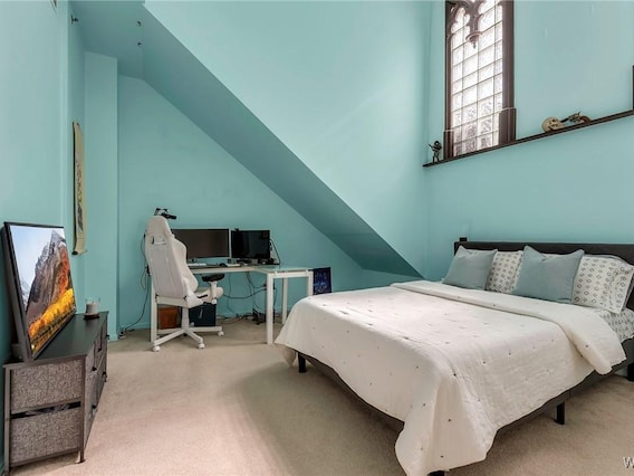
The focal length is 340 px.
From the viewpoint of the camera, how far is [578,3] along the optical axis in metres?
2.74

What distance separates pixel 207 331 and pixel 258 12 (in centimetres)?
321

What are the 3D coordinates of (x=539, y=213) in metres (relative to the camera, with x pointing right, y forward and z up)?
(2.04, 3.01, 0.22)

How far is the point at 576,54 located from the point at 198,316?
4480 millimetres

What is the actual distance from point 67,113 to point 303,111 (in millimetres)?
1939

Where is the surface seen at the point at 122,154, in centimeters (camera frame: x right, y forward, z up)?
(-225, 404, 96)

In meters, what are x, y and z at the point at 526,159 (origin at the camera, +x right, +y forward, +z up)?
(1.98, 3.10, 0.74)

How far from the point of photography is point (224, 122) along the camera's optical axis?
3.75 metres

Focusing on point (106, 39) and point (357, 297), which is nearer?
point (357, 297)

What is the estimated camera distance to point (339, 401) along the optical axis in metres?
2.15

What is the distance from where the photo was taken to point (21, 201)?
6.02 feet

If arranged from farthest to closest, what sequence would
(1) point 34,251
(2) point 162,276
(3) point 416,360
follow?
(2) point 162,276 → (1) point 34,251 → (3) point 416,360

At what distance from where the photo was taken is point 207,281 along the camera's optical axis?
344cm

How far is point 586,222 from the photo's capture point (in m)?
2.66

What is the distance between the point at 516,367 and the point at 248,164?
12.2 ft

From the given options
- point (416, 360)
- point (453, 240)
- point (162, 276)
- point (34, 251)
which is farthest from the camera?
point (453, 240)

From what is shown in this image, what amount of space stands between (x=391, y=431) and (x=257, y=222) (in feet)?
10.9

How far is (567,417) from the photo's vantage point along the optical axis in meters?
1.91

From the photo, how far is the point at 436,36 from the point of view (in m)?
4.18

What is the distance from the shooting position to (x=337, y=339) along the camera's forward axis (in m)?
2.04

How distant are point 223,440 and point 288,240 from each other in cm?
320

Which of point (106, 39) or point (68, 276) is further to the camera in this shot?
point (106, 39)
